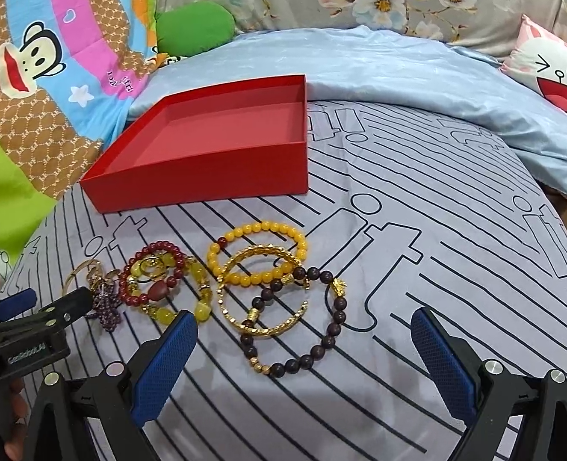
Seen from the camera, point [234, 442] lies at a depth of 10.5 centimeters.
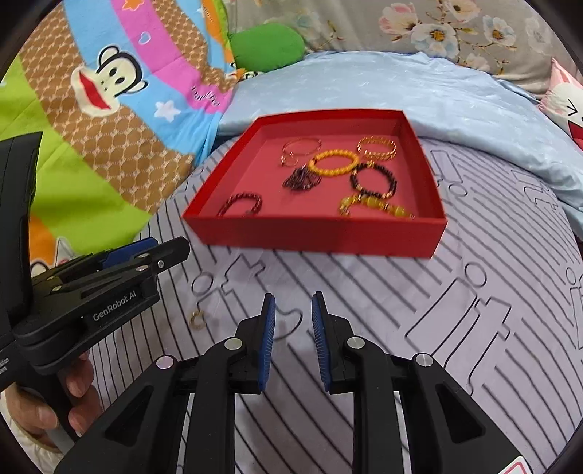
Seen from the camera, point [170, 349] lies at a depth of 17.8 centimeters.
